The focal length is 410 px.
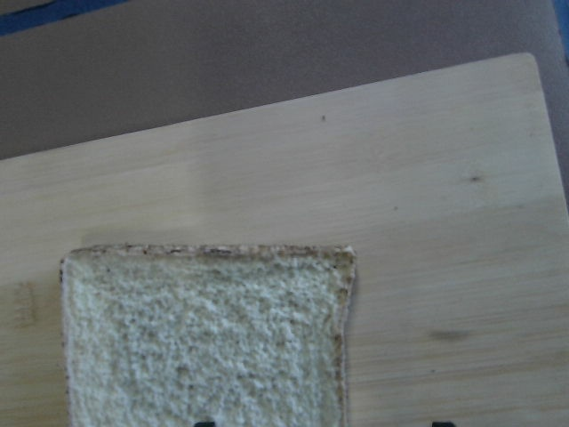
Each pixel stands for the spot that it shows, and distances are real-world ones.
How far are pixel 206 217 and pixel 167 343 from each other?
5.0cm

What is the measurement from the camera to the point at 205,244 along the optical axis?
16.5 centimetres

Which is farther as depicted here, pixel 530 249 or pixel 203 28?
pixel 203 28

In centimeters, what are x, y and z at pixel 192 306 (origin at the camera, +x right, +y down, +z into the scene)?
(-3.4, 3.5, 15.2)

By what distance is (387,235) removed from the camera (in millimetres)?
156

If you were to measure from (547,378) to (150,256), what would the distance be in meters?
0.152

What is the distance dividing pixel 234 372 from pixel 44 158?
0.121 m

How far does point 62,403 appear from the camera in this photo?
0.170 metres

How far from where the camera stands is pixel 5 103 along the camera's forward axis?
0.195 m

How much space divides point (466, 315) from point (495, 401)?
0.108ft

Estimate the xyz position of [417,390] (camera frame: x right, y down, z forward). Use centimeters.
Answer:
(4.9, 6.7, 15.3)

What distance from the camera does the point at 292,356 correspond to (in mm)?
148

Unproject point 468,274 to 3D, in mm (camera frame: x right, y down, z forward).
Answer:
(68, 23, 152)

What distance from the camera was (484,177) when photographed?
0.503ft

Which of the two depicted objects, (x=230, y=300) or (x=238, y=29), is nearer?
(x=230, y=300)

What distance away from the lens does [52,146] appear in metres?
0.190

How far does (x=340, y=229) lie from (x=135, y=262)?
0.079 metres

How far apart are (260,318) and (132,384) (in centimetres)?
5.5

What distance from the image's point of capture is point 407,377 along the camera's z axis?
154 millimetres

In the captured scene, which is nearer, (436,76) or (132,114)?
(436,76)

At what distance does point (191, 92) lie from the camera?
182 millimetres
